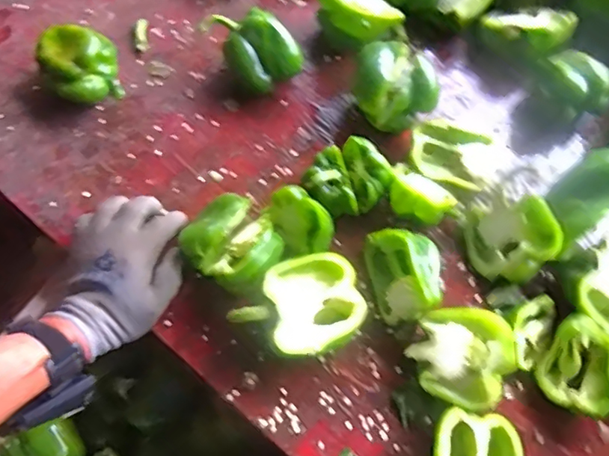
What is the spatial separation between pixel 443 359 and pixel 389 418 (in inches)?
2.79

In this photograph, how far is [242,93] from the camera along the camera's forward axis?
0.586m

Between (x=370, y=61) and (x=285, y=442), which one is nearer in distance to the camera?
(x=285, y=442)

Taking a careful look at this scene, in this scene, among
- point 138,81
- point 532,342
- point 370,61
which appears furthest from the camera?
point 138,81

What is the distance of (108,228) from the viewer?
0.472m

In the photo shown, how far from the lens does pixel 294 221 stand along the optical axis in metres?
0.496

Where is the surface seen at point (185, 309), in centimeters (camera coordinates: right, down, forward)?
(-11.1, 7.6, 49.2)

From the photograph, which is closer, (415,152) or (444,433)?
(444,433)

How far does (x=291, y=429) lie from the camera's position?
458 mm

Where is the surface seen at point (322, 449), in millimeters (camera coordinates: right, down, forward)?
(14, 187, 454)

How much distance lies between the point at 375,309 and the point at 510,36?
0.328 m

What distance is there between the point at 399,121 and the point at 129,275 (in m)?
0.304

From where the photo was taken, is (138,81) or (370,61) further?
(138,81)

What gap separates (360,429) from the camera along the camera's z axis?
18.19 inches

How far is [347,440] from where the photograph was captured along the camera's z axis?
458 millimetres

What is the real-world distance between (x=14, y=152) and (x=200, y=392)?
0.330 metres

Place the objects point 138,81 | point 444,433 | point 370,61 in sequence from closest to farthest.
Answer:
point 444,433
point 370,61
point 138,81

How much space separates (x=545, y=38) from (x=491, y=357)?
34.9 cm

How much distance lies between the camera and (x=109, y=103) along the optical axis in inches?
22.87

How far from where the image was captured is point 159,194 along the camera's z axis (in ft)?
1.776

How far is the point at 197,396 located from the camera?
579mm

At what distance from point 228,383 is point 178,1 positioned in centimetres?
47.0

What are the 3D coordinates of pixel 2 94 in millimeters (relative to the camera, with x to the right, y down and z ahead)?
(-344, -153, 579)
